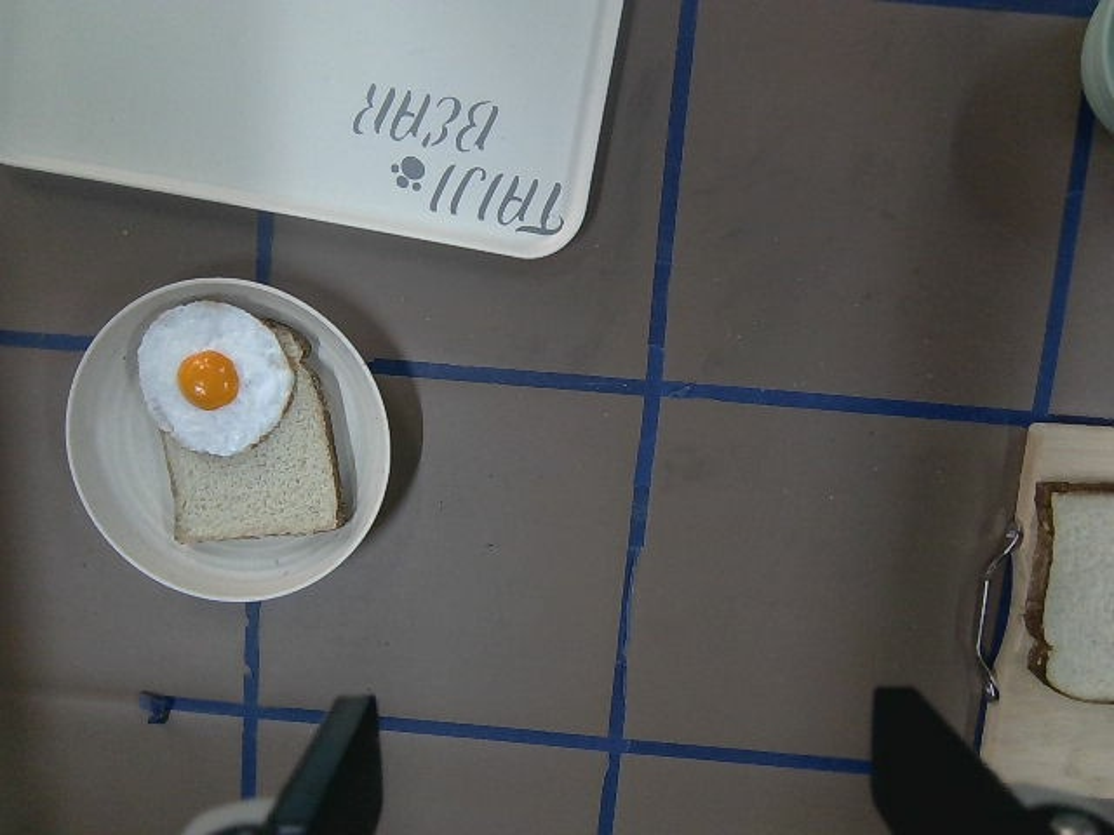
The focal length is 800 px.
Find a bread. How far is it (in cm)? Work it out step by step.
Location: (1069, 607)
Edge pixels: (1069, 484), (1069, 696)
Apparent span = 696 - 484 = 212 px
Real span ≈ 13.6 cm
Distance from the camera = focal length * real span / apparent span = 800 * 13.6 / 212 = 51.3 cm
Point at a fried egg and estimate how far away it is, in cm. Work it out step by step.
Location: (214, 366)
Edge pixels: (179, 306), (249, 446)
Apparent span = sqrt((249 - 179)^2 + (446 - 306)^2) = 157 px
Real span ≈ 9.3 cm
Distance from the camera = focal length * real span / apparent span = 800 * 9.3 / 157 = 47.4 cm
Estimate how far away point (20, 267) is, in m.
0.500
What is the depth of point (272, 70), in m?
0.477
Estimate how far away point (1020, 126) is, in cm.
46.9
